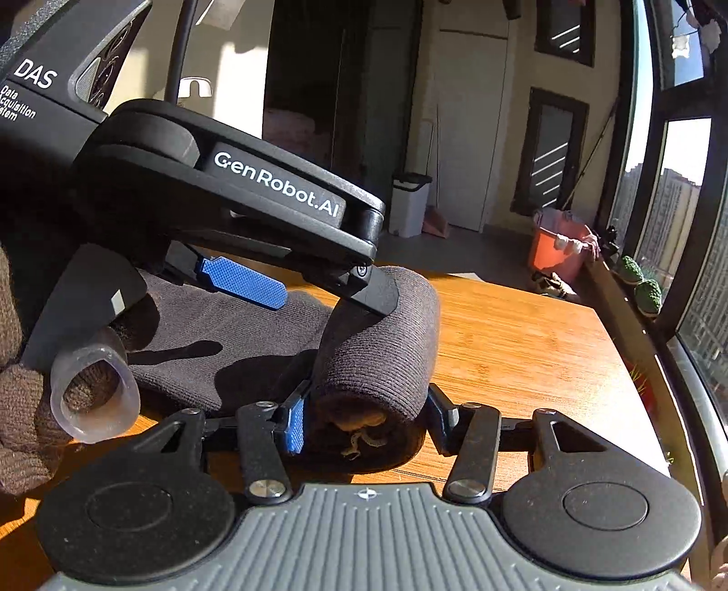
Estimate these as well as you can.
the point at (543, 220) or the point at (298, 206) nearer to camera
Answer:
the point at (298, 206)
Say how far the point at (202, 376) is from the point at (543, 220). [meters]
Answer:
around 2.176 m
What's nearer the camera in this picture, the point at (202, 376) or the point at (585, 187)?
Answer:
the point at (202, 376)
Hey, which is nearer the camera, the point at (363, 417) or the point at (604, 417)?
Answer:
the point at (363, 417)
Determine the distance from the point at (604, 417) to the point at (298, 206). [meters]
Answer:
around 0.261 m
please estimate depth for the point at (391, 532)
[meters]
Answer:
around 0.047 m
